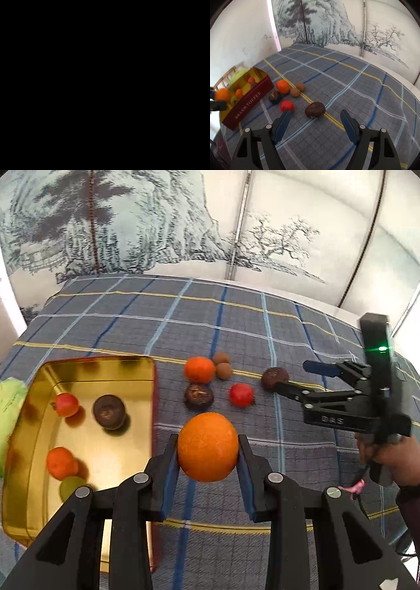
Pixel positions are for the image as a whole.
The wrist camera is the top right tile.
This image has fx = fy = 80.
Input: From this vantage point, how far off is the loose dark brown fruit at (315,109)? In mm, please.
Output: Approximately 148 millimetres
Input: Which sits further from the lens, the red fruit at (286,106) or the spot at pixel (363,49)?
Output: The spot at pixel (363,49)
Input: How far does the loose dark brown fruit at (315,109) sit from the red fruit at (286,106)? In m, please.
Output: Approximately 0.062 metres
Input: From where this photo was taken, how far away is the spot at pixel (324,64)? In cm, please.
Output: Approximately 31.9 centimetres
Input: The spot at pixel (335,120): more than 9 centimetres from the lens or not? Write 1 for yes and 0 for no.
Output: 1
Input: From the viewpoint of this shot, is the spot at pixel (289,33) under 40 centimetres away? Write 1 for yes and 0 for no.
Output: 0
